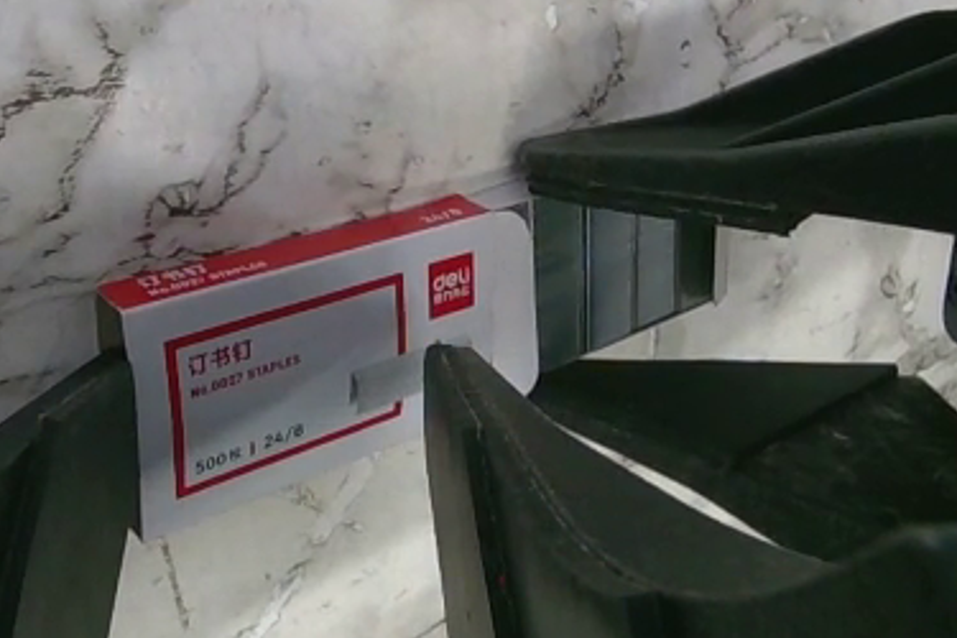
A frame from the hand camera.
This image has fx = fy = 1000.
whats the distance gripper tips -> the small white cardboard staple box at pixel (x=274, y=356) Distance is 0.4 centimetres.
